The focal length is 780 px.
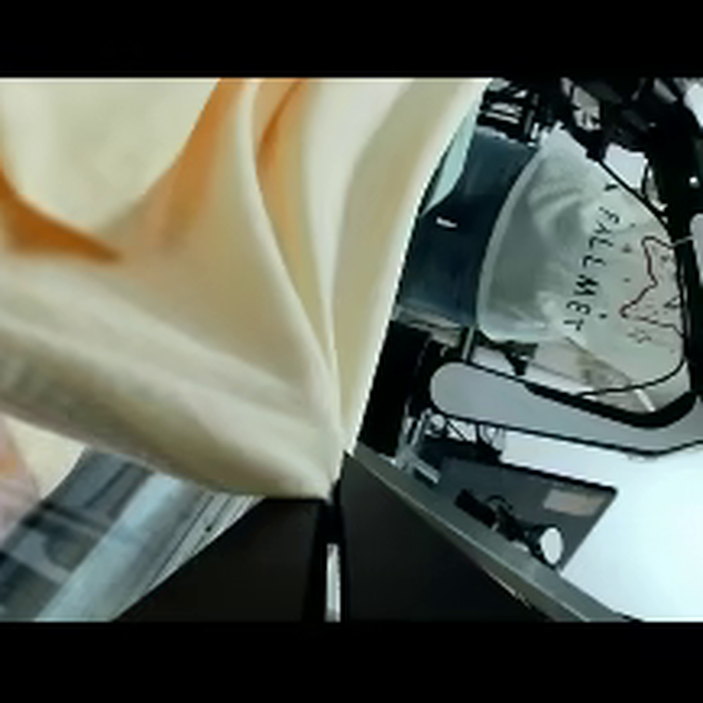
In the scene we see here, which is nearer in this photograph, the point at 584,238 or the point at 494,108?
the point at 584,238

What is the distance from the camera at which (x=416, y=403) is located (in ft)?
2.569

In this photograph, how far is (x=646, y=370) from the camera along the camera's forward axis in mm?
1340

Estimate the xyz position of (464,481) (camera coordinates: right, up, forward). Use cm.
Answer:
(24.1, -27.6, 166.2)

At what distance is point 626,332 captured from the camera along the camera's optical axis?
1.323 metres

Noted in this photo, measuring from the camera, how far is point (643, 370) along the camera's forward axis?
134.2 cm

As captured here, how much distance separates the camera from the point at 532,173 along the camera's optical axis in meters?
1.359

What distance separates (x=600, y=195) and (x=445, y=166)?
52.4cm

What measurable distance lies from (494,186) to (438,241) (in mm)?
136

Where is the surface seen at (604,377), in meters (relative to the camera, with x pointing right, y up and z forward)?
(0.463, -0.048, 1.440)

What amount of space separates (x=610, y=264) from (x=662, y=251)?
0.084m

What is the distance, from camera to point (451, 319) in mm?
1460

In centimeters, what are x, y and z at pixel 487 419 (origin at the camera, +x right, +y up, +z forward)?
(13.2, -6.6, 75.9)

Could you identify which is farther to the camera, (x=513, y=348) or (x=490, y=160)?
(x=513, y=348)

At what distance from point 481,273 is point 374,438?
64.6cm

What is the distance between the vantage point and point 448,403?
75.8 centimetres

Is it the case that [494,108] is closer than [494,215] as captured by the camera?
No

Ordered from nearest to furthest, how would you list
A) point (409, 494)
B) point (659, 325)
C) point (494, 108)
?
point (409, 494) < point (659, 325) < point (494, 108)

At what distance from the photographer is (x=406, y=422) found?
2.625ft

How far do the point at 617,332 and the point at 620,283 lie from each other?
0.085 metres

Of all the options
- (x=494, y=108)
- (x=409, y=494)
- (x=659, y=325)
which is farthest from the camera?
(x=494, y=108)

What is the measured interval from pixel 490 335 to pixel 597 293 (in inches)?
8.94

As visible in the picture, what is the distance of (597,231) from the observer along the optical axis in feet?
4.282
